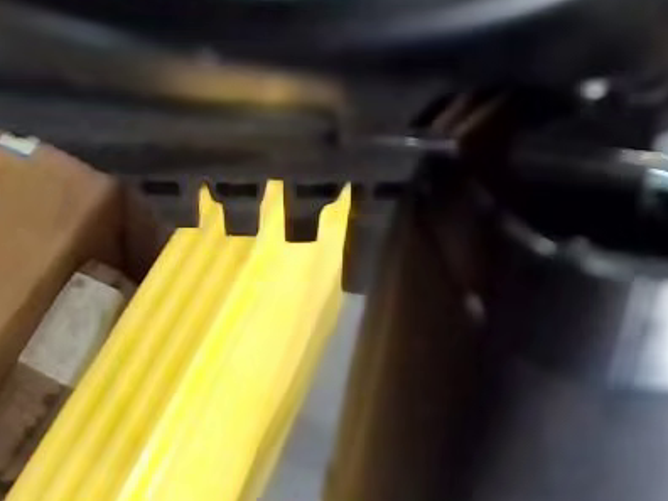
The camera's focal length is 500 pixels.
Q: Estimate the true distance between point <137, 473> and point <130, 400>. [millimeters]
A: roughly 30 millimeters
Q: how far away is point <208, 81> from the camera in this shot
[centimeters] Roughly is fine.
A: Point <208, 81> sits about 5 centimeters away.
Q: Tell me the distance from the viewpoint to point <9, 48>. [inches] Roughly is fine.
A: Somewhere near 2 inches.
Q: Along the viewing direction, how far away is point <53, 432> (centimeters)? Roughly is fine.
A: Estimated at 21 centimeters.
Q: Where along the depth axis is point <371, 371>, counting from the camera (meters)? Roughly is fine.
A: The depth is 0.06 meters.
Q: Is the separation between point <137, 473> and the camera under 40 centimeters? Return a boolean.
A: True
